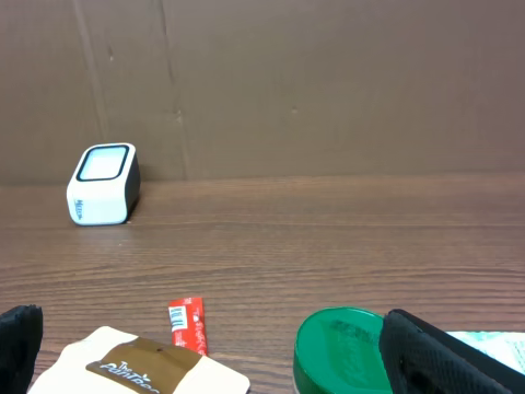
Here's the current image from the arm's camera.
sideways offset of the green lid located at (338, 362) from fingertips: Right by 0.067 m.
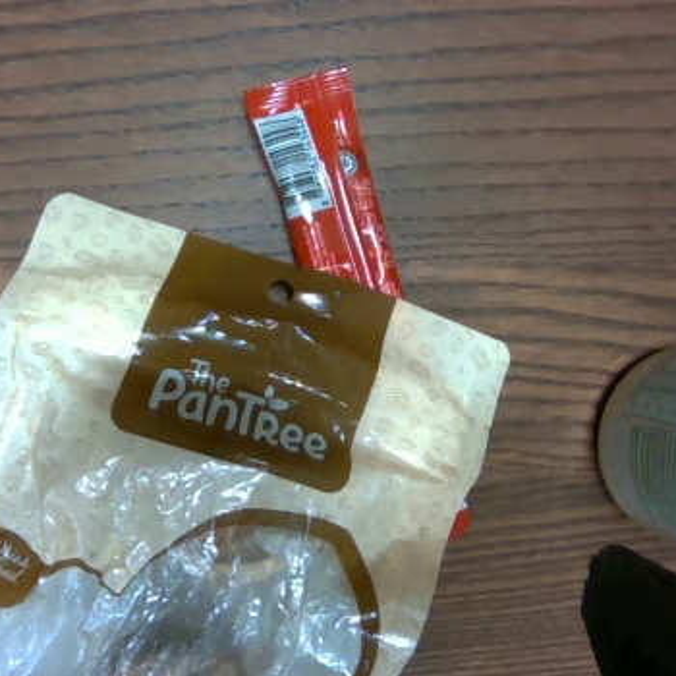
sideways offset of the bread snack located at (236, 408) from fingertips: Left by 0.015 m.
